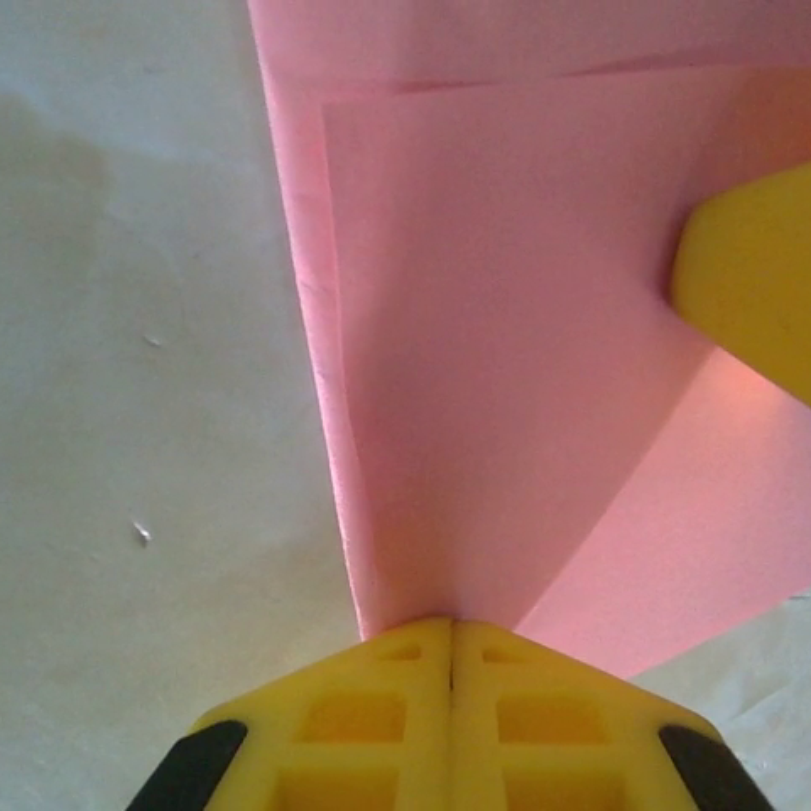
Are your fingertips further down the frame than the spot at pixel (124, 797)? no
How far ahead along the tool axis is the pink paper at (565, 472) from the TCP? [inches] 0.4 inches
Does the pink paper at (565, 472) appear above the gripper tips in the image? yes
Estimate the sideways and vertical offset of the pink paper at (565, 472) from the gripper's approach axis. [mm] 16 millimeters right, 24 millimeters up
